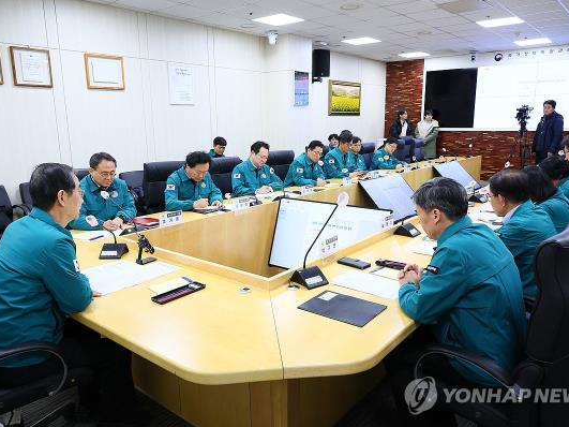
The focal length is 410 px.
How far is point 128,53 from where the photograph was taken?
16.1 feet

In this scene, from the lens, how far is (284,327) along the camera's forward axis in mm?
1345

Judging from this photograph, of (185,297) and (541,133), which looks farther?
(541,133)

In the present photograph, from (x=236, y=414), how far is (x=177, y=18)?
5.10 metres

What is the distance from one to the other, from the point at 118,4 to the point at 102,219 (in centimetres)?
294

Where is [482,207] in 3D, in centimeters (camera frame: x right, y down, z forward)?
(170, -5, 353)

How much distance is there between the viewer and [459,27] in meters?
6.23

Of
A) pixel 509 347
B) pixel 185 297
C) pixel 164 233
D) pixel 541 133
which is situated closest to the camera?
pixel 509 347

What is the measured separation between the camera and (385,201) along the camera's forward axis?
12.5ft

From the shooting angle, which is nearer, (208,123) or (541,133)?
(208,123)

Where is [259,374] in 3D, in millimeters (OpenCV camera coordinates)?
(-66, 430, 1095)

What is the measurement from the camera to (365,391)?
6.71 ft

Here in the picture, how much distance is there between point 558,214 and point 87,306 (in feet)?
8.19

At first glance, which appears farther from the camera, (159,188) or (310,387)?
(159,188)

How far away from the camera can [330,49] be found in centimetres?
792

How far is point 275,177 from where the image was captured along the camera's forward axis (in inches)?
179

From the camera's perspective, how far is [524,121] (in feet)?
25.9

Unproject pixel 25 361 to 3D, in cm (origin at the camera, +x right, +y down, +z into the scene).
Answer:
(-89, 51, 141)

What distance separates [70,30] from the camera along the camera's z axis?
4370 mm

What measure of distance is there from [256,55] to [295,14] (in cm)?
147

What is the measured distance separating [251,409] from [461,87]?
9.21m

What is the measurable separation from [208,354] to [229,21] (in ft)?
17.4

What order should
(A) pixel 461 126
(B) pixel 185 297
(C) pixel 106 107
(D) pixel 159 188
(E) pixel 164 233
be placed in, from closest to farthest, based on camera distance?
(B) pixel 185 297, (E) pixel 164 233, (D) pixel 159 188, (C) pixel 106 107, (A) pixel 461 126
